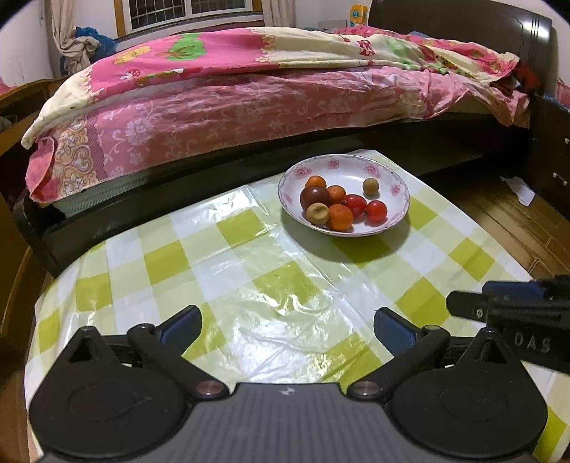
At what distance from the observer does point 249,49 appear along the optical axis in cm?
37.3

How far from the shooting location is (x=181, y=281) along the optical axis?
0.294 m

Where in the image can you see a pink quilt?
(221, 99)

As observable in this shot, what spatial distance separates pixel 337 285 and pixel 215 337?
0.461 feet

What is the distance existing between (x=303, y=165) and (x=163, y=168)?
0.214m

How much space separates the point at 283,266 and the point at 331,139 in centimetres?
26.0

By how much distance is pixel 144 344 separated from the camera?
0.250 ft

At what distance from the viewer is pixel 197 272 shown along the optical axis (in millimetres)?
303

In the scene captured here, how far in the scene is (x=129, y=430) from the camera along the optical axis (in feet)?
0.126

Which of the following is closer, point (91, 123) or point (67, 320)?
point (67, 320)

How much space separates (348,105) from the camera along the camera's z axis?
0.414m

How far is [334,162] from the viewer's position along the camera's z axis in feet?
1.344

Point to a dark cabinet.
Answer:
[551, 150]

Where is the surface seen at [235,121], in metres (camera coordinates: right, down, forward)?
(-0.077, -0.185, 0.357)

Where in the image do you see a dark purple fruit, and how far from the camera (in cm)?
(313, 197), 32.8 cm

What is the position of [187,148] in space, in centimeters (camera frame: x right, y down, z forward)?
(-14.4, -14.1, 34.5)

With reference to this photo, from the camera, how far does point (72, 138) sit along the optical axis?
0.265 metres

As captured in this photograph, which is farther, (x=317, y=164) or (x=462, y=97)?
(x=462, y=97)

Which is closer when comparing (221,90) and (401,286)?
(401,286)

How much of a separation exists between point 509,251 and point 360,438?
3.074 ft
